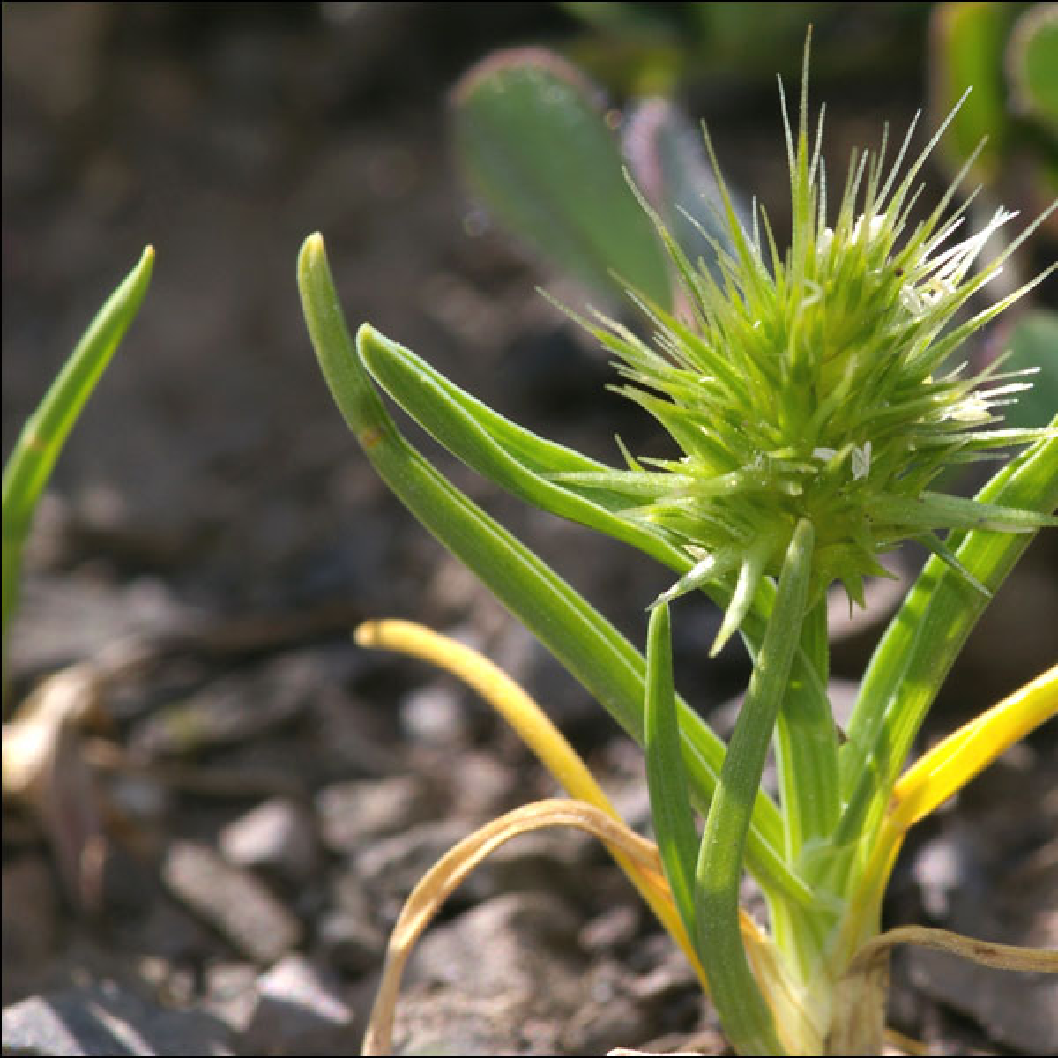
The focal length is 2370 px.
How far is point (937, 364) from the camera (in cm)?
5.7
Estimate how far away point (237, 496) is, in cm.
10.5
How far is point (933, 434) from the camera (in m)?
0.06
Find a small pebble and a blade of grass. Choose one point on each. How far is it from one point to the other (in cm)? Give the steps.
Small pebble: pixel (230, 901), depth ≈ 8.0 cm
Blade of grass: pixel (521, 568), depth ≈ 6.1 cm
Offset in the image plane ≈ 1.7 cm
Depth offset = 8.0 - 6.1 = 1.9 cm
Distance = sqrt(offset in the image plane^2 + depth offset^2) = sqrt(1.7^2 + 1.9^2) = 2.5 cm
